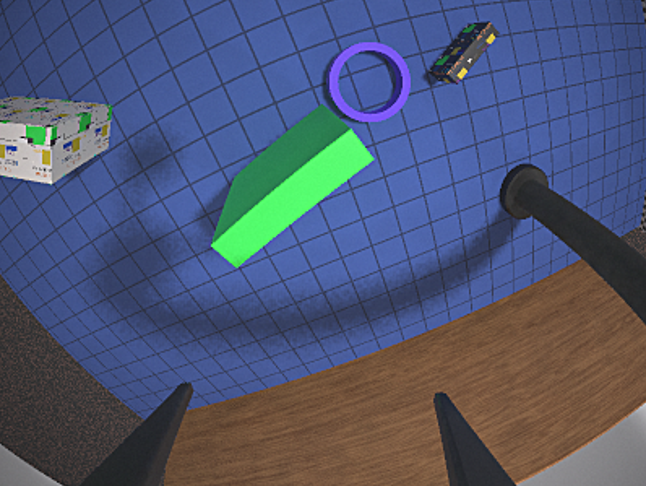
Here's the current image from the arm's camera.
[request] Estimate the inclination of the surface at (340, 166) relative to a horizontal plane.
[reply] Approx. 0°.
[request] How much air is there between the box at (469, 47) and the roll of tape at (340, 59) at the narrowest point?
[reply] Approx. 33 mm.
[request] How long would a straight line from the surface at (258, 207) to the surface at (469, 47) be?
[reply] Approx. 294 mm.
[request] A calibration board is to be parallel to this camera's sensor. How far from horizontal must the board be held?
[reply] Approx. 30°.
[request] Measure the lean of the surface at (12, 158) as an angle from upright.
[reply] Approx. 90°.
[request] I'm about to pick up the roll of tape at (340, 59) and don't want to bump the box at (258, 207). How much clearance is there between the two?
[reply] Approx. 11 mm.
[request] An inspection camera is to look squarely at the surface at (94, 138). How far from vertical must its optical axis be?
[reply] Approx. 90°.
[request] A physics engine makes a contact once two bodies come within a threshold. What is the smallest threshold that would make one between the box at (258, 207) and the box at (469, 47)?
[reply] Approx. 133 mm.
